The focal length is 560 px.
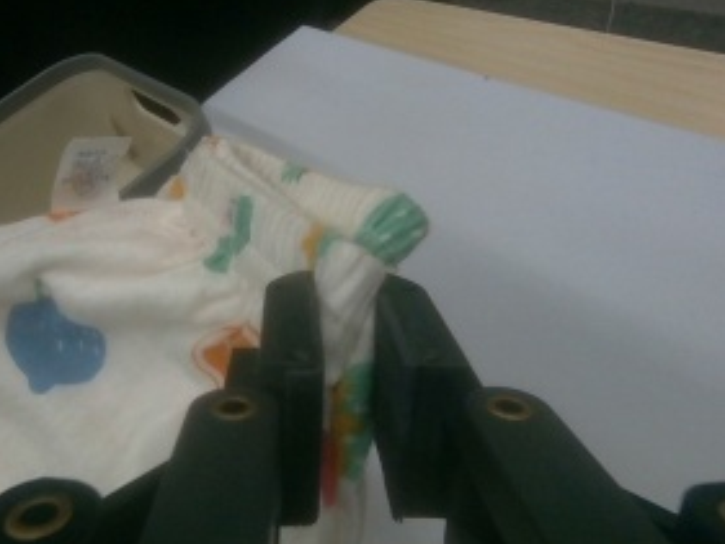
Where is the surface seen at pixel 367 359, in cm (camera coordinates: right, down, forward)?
(0.1, 1.4, 9.0)

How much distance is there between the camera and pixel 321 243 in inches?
3.72

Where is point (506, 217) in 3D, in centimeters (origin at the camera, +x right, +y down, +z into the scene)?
(7.8, -3.0, 32.1)

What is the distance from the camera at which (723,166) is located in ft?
1.026

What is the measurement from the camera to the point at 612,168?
328mm

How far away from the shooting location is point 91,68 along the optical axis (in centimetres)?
38.3

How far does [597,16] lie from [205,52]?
1.062 m

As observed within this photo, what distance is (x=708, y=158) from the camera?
1.043 ft

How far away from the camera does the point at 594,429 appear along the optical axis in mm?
242

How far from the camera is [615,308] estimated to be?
274mm

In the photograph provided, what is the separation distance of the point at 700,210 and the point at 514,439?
28.2 cm

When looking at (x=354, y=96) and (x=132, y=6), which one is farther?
(x=132, y=6)

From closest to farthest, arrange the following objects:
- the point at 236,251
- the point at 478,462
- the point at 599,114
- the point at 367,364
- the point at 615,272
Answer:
1. the point at 478,462
2. the point at 367,364
3. the point at 236,251
4. the point at 615,272
5. the point at 599,114

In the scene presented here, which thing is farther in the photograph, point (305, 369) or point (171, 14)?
point (171, 14)

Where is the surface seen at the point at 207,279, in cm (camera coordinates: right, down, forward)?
(-3.3, 0.2, 11.6)

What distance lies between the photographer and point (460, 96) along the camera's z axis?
397mm

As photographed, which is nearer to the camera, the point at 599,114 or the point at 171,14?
the point at 599,114

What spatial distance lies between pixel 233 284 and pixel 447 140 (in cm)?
28.6

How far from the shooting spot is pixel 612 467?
232 mm

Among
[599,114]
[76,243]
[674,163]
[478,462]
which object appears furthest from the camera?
[599,114]

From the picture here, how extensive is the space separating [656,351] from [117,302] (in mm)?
227

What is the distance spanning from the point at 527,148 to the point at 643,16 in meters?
1.455

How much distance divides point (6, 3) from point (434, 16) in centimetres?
72.4
